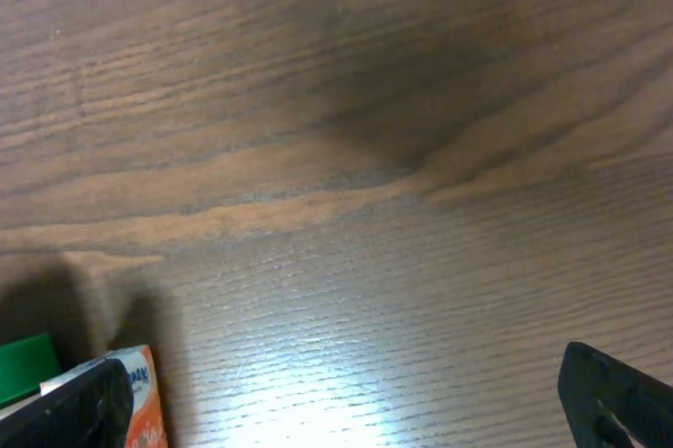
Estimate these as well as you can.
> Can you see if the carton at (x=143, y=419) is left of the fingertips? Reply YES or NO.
YES
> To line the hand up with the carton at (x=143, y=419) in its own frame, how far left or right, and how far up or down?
90mm left, 92mm down
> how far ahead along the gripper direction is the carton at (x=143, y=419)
72mm
